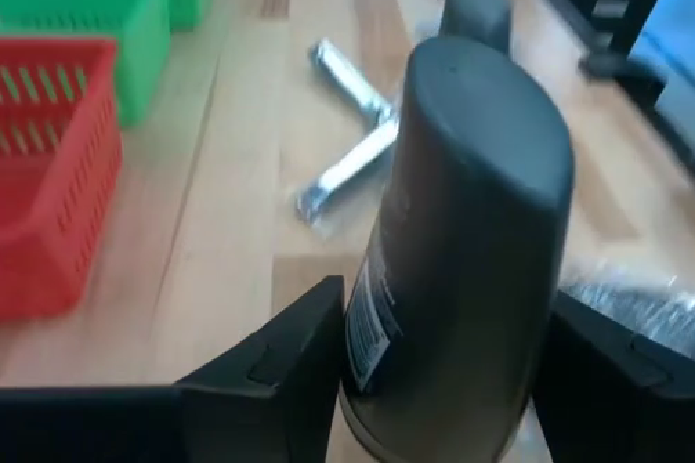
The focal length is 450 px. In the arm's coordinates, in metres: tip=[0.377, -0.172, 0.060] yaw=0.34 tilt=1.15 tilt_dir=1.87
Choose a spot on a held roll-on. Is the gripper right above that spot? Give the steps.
Held roll-on: at (469, 173)
Going straight down, the gripper lands at: (436, 296)
Error right in the picture ≈ -0.005 m (measured in the arm's xy plane; from this camera angle, the point appears right of the landing spot)
Error up in the picture ≈ -0.018 m (measured in the arm's xy plane; from this camera angle, the point appears above the landing spot)
Picture right, in the arm's axes = (cos(yaw), sin(yaw)) = (cos(0.34), sin(0.34)) = (0.943, 0.333)
Picture up, in the arm's axes = (-sin(yaw), cos(yaw)) = (-0.333, 0.943)
Move = error right × picture right + error up × picture up = -0.005 × (0.943, 0.333) + (-0.018) × (-0.333, 0.943) = (0.001, -0.019) m
New position = tip + move = (0.377, -0.172) + (0.001, -0.019) = (0.378, -0.191) m
Distance to move = √(0.001² + (-0.019)²) = 0.019 m
Lined up (within 0.02 m)? 0.019 < 0.02, so yes
